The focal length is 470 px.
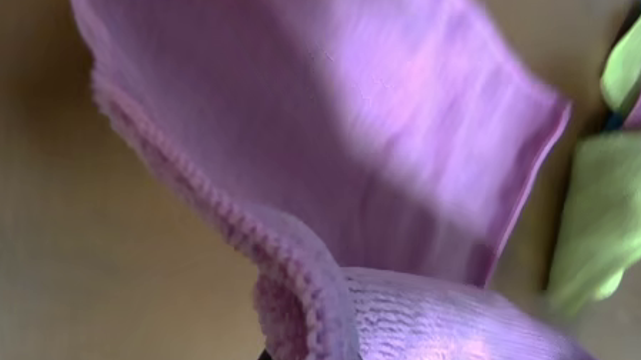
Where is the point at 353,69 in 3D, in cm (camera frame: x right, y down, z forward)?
(1.5, -5.0, 20.9)

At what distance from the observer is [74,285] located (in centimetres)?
15.2

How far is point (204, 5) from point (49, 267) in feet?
0.334

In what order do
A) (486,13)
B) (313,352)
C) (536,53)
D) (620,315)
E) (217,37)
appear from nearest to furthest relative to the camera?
1. (313,352)
2. (217,37)
3. (486,13)
4. (536,53)
5. (620,315)

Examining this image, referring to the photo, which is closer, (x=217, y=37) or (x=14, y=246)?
(x=14, y=246)

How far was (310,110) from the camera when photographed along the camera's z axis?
19.7cm

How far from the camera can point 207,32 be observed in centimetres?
16.3

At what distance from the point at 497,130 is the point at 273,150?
0.571ft

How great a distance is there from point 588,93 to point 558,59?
7.0 centimetres

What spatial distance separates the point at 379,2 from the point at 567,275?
312mm

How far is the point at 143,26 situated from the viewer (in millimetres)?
149

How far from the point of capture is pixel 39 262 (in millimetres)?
143

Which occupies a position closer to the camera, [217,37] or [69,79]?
[69,79]

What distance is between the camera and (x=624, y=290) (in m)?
0.610

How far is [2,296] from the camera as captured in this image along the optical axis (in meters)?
0.138

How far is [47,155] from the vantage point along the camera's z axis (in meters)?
0.138

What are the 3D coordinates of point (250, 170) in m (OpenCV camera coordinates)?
(-0.028, -0.004, 0.183)

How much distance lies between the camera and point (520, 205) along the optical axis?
334 mm

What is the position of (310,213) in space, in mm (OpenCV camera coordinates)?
(-5, 15, 207)

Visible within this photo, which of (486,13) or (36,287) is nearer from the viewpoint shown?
(36,287)

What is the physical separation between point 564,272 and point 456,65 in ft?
0.800

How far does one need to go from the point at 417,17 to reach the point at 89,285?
0.187 m

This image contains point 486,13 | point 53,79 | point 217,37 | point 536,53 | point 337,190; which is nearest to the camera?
point 53,79
